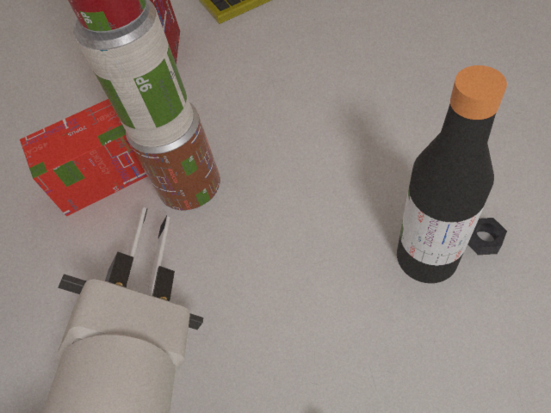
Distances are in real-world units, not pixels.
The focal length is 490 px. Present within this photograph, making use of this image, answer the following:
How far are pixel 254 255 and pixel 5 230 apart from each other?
0.297m

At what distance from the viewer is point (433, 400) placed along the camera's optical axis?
1.377ft

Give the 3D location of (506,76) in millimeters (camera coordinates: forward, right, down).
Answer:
(611, 287, -162)

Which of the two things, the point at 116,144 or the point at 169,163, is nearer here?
the point at 169,163

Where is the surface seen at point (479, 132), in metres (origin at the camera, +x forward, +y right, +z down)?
(0.317, 0.131, -0.048)

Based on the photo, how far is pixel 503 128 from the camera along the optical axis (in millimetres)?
568

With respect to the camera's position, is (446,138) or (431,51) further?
(431,51)

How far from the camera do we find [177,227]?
546 millimetres

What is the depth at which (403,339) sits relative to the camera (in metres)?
0.451

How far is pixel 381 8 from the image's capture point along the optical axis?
71.1 cm

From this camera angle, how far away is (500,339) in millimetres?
441

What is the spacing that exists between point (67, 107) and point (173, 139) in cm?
29.4

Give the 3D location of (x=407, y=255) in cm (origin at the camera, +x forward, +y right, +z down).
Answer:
(45.7, 12.3, 4.5)

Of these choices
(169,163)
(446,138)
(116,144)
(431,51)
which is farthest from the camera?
(431,51)

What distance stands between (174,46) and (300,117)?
0.731 ft

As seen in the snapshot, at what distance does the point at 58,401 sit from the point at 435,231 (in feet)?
0.960

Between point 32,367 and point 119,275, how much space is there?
7.44 inches

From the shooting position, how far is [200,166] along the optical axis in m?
0.509

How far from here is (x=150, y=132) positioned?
0.443 m

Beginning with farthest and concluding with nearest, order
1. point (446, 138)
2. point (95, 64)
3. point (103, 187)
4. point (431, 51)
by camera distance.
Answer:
point (431, 51) > point (103, 187) > point (95, 64) > point (446, 138)

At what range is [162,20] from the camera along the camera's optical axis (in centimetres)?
64.4

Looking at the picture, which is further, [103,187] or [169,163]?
[103,187]

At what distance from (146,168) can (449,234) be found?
0.969 ft
